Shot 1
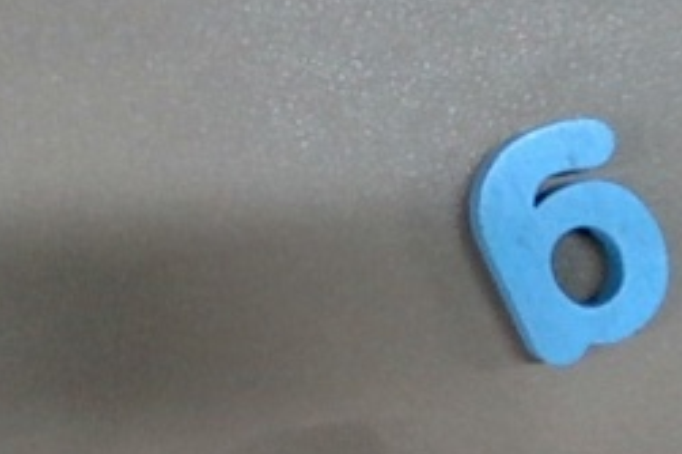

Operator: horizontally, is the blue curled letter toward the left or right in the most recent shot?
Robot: right
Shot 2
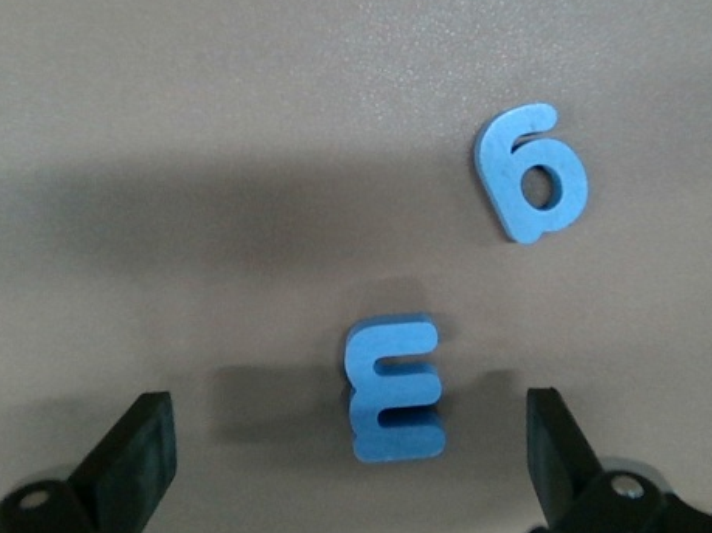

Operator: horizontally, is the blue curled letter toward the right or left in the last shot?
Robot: right
